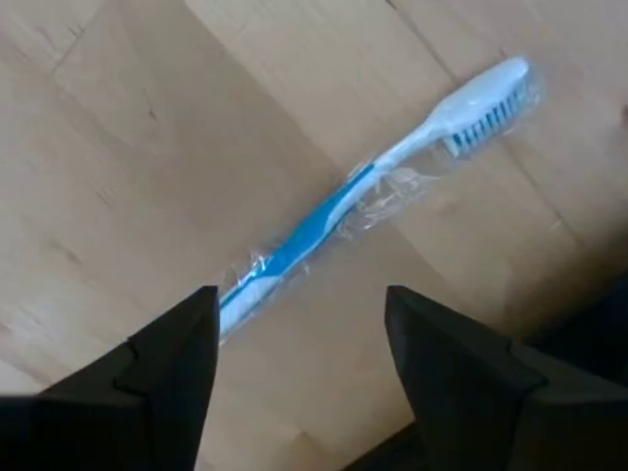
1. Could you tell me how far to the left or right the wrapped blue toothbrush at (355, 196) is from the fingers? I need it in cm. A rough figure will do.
2 cm to the right to line up with the wrapped blue toothbrush at (355, 196).
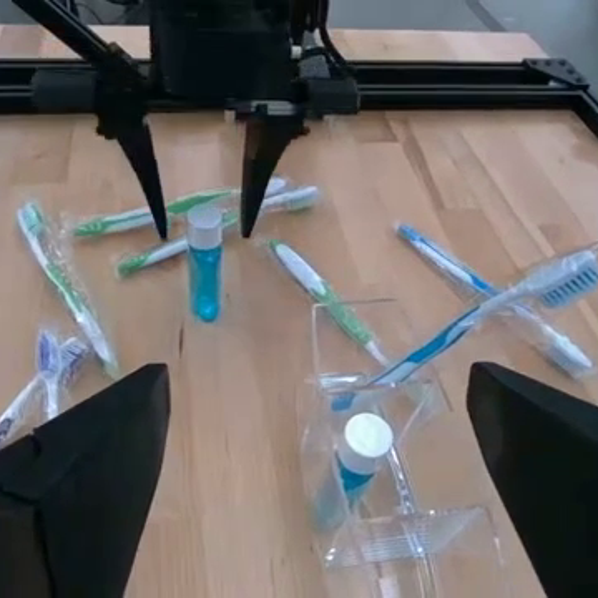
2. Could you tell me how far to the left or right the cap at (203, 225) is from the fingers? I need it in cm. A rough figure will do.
6 cm to the left to line up with the cap at (203, 225).
